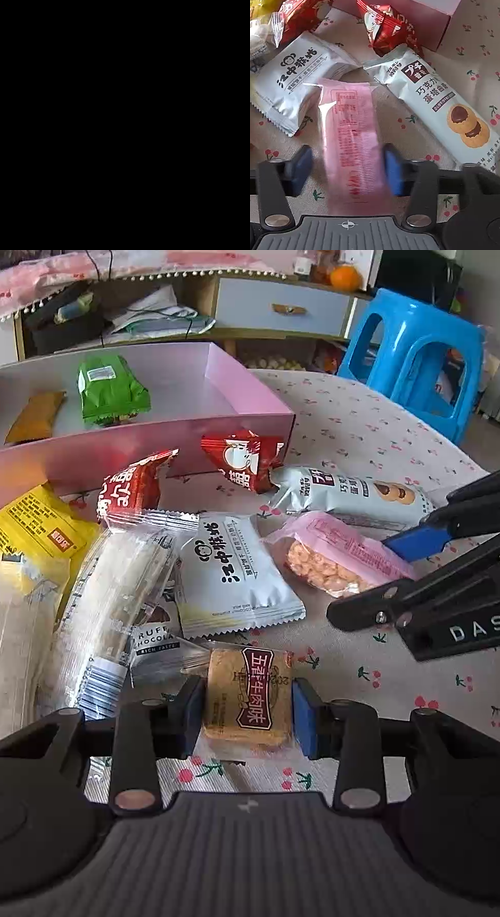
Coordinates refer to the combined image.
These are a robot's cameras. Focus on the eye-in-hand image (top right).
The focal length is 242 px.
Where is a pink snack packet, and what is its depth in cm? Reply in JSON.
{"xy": [352, 127], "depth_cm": 13.0}
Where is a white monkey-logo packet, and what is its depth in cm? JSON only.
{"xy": [296, 82], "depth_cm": 17.9}
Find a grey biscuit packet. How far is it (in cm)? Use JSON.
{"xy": [439, 102], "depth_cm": 15.6}
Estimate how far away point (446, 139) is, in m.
0.149
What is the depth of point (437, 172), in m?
0.083
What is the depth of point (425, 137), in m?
0.169
